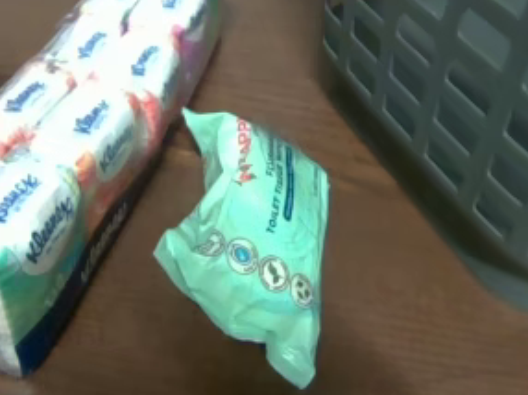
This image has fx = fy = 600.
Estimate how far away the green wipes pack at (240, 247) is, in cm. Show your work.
Physical size: about 6.5 cm
Edges: (160, 241), (322, 255)
Size in pixels = sqrt((322 - 160)^2 + (255 - 241)^2) = 163 px
Distance = focal length * physical size / size in pixels = 600 * 6.5 / 163 = 23.9 cm
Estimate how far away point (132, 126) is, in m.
0.267
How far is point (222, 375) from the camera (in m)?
0.243
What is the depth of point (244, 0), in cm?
46.4
